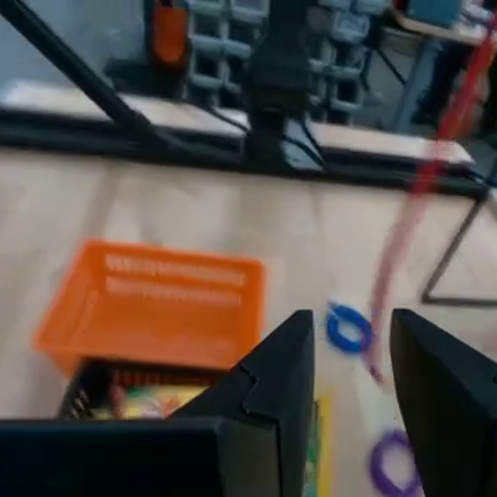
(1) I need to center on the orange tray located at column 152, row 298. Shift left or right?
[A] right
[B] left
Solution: B
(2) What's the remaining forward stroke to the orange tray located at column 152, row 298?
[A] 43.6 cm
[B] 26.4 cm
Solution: B
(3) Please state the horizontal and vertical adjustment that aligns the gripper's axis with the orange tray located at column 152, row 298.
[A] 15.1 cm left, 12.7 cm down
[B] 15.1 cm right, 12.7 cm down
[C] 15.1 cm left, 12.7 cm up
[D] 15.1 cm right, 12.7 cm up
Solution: A
